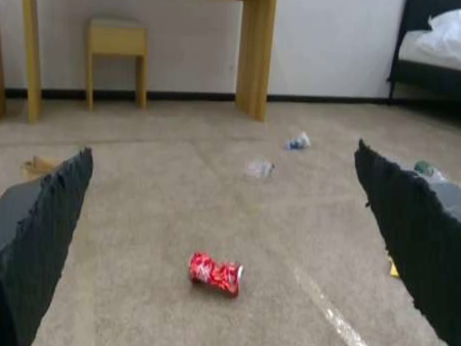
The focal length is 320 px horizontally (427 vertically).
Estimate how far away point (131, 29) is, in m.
1.92
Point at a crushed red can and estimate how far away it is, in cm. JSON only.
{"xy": [220, 275], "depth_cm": 77.1}
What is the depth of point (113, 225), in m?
0.98
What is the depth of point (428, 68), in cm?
274.7
